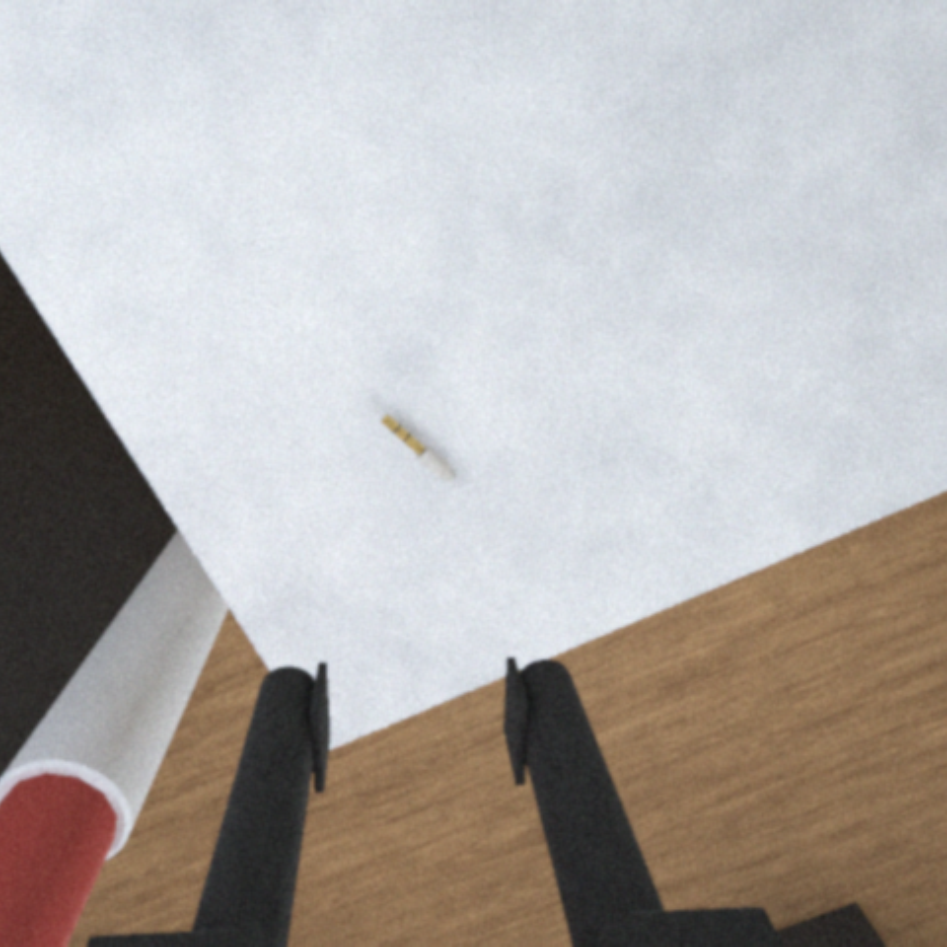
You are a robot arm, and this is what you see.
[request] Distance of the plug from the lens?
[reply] Depth: 41.2 cm.
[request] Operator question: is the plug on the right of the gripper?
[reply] Yes
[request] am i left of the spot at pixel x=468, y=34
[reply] Yes
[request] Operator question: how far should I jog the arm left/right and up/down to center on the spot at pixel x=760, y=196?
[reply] Shift 19.1 cm right and 11.5 cm up.
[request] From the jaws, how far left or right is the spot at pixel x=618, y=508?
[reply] Maybe 13.0 cm right.
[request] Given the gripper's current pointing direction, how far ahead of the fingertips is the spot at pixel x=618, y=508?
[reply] Roughly 26.1 cm.
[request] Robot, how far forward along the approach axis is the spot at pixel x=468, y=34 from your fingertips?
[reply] That'd be 26.3 cm.
